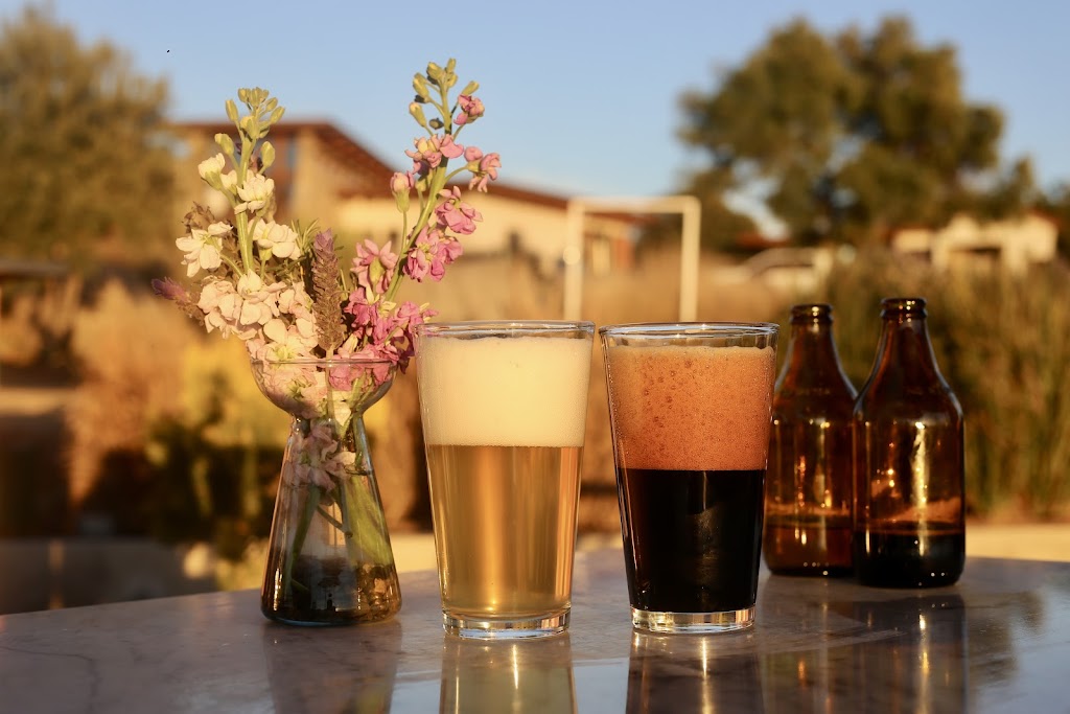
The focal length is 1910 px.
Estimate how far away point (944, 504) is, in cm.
106.6
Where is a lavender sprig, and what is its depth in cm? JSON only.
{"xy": [326, 293], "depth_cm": 93.5}
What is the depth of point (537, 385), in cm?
91.2
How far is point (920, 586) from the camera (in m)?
1.072
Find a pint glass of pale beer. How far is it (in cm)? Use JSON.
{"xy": [504, 469], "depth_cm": 90.8}
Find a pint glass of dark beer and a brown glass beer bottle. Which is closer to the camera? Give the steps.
Pint glass of dark beer: pixel (692, 466), depth ≈ 91.8 cm
Brown glass beer bottle: pixel (907, 460), depth ≈ 106.3 cm
Depths: 91.8 < 106.3
Closer: pint glass of dark beer
